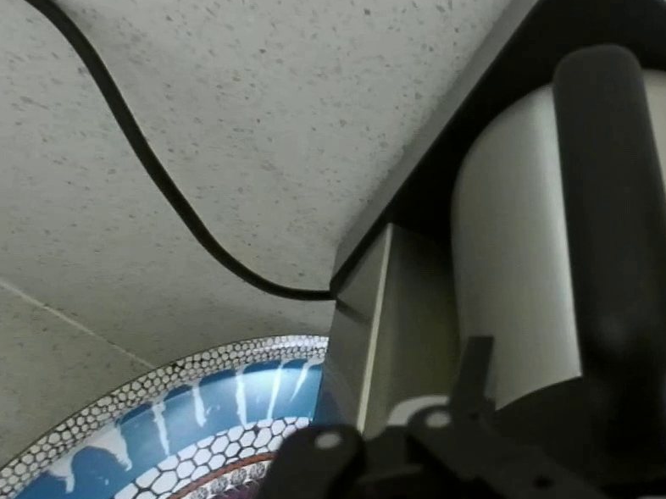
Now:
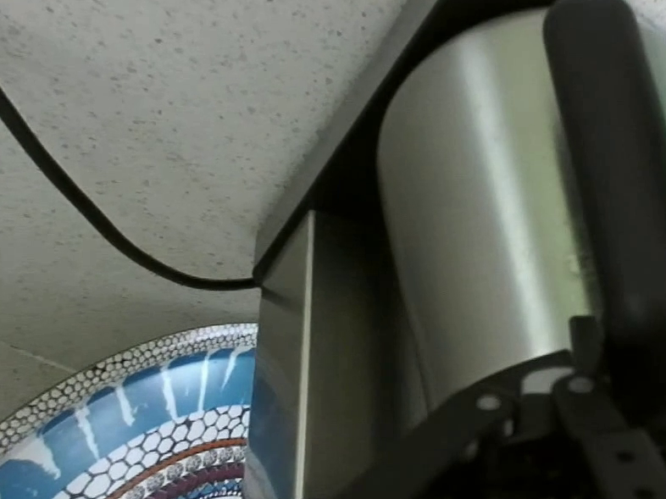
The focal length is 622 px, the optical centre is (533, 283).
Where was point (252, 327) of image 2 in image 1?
[326, 340]
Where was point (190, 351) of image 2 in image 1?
[265, 358]
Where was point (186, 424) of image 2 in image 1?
[254, 430]
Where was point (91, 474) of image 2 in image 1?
[160, 470]
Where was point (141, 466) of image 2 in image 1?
[207, 467]
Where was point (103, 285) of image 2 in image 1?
[194, 289]
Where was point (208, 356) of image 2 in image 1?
[282, 365]
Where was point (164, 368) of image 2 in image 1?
[239, 372]
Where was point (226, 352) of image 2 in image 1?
[299, 363]
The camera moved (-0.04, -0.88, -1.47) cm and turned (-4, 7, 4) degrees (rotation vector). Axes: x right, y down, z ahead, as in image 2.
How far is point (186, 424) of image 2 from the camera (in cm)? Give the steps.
Same point in image 1: (254, 430)
Lens distortion: small
With the camera's turn undone = (254, 430) rotated by (4, -7, -4) degrees = (173, 415)
Parallax in x = 173 - 186 = -13 px
Pixels from centre = 173 - 533 = -360 px
Depth = (focal length * move right - pixels from centre * move ahead) / parallax = (622 * (-0.04) - (-360) * (-1.47)) / (-13) = (-24.88 - 529.2) / (-13) = -554.08 / (-13) = 42.6 cm
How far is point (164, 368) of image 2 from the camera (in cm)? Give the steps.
Same point in image 1: (239, 372)
Lens distortion: small
With the camera's turn undone = (239, 372) rotated by (4, -7, -4) degrees = (149, 357)
Parallax in x = 149 - 164 = -15 px
Pixels from centre = 149 - 533 = -384 px
Depth = (focal length * move right - pixels from centre * move ahead) / parallax = (622 * (-0.04) - (-384) * (-1.47)) / (-15) = (-24.88 - 564.48) / (-15) = -589.36 / (-15) = 39.3 cm
